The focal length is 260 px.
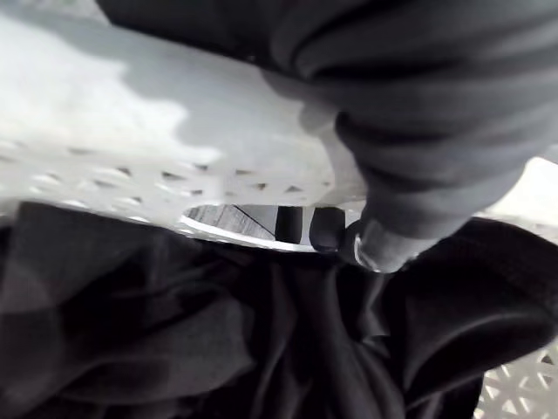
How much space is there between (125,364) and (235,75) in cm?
10.7

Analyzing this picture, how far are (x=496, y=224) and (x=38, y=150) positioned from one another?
0.588 ft

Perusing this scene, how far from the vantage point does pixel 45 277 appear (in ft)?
0.302

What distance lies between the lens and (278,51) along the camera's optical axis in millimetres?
45

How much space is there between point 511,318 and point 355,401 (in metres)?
0.084

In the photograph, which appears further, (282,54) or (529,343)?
(529,343)

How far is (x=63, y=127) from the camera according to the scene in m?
0.057

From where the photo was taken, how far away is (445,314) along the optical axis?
128 mm

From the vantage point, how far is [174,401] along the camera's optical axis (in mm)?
109

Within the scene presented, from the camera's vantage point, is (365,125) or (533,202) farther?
(533,202)

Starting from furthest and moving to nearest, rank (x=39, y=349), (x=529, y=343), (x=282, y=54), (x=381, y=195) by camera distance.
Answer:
1. (x=529, y=343)
2. (x=39, y=349)
3. (x=381, y=195)
4. (x=282, y=54)

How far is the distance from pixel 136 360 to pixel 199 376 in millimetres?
24

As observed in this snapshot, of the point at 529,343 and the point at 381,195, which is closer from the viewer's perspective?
the point at 381,195

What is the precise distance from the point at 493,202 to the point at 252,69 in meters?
0.064

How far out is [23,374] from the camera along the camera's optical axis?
82 mm

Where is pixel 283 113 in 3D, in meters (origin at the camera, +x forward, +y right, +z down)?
(0.060, 0.000, -0.024)

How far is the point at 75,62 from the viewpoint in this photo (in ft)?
0.161

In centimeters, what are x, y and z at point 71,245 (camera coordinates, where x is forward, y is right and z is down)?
(9.8, -8.0, 1.0)

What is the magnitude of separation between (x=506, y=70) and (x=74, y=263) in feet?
0.442

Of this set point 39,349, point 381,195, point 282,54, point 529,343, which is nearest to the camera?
point 282,54

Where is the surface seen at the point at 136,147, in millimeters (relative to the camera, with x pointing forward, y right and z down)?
(67, -38, -18)

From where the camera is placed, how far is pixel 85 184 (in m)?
0.082

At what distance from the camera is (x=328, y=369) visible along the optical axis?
0.120 m
